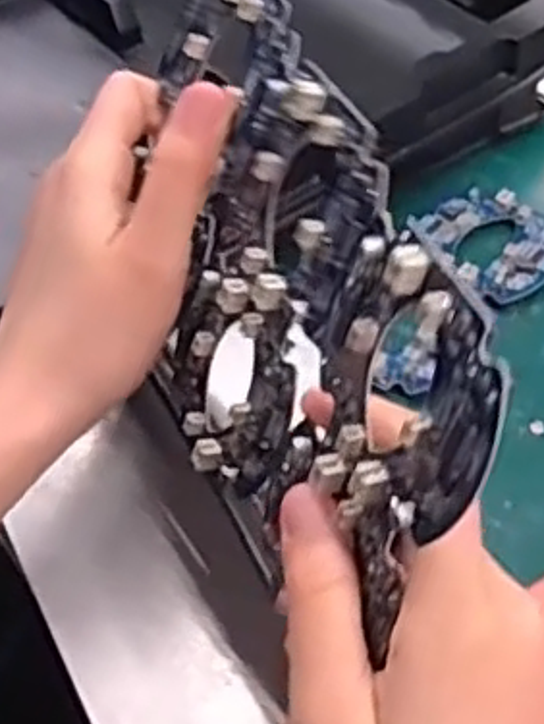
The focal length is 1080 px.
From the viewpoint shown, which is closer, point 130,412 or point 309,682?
point 309,682

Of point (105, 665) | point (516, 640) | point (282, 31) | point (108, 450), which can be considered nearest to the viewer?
point (516, 640)

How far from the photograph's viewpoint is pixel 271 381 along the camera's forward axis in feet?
1.02

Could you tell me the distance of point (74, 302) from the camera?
0.33 metres

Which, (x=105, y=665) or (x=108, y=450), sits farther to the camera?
(x=108, y=450)

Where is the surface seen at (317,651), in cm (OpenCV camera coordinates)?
(1.1, 6.9, 25.8)

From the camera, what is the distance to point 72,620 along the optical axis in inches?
14.76

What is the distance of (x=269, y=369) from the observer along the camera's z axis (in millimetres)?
311

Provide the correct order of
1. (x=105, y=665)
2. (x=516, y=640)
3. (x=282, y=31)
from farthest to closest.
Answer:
(x=105, y=665)
(x=282, y=31)
(x=516, y=640)

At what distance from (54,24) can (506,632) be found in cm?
48.0

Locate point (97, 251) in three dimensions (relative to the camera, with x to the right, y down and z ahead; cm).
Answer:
(-5.3, -3.4, 33.0)

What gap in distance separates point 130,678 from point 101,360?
0.11 meters

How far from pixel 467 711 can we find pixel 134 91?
227 millimetres

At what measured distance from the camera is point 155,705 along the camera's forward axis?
353mm

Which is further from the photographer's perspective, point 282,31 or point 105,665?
point 105,665

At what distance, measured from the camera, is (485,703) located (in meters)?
0.24

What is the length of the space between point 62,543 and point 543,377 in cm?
20.0

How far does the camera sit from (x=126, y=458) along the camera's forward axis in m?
0.41

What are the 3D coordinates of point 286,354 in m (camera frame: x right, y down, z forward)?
(0.004, -0.002, 0.303)

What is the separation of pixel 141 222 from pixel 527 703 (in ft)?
0.57

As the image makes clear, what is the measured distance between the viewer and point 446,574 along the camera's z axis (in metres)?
0.24

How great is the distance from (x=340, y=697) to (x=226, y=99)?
6.89 inches

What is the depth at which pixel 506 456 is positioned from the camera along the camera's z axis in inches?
16.24
